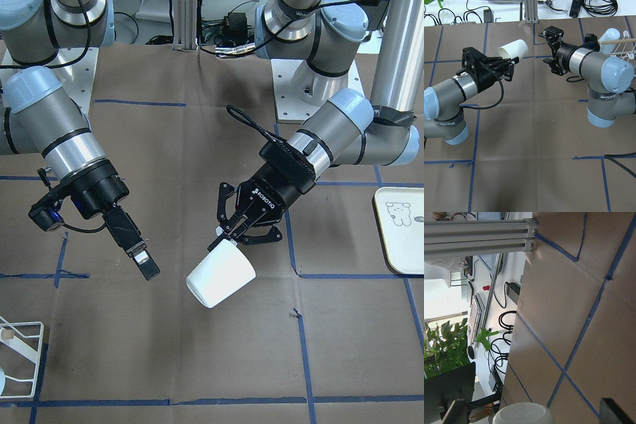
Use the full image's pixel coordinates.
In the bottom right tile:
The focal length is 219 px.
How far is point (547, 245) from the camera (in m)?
0.465
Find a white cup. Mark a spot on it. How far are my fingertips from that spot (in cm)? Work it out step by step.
Where the fingertips would meet: at (531, 403), depth ≈ 16.0 cm
White cup: at (524, 421), depth ≈ 19.3 cm
Forward = object depth - fingertip depth = 19.3 - 16.0 = 3.3 cm
Right of the fingertips ≈ -0.4 cm
Down from the fingertips ≈ 2.7 cm
Total distance = sqrt(forward^2 + right^2 + down^2) = sqrt(3.3^2 + (-0.4)^2 + 2.7^2) = 4.3 cm
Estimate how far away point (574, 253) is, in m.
0.405
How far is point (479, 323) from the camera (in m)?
1.211
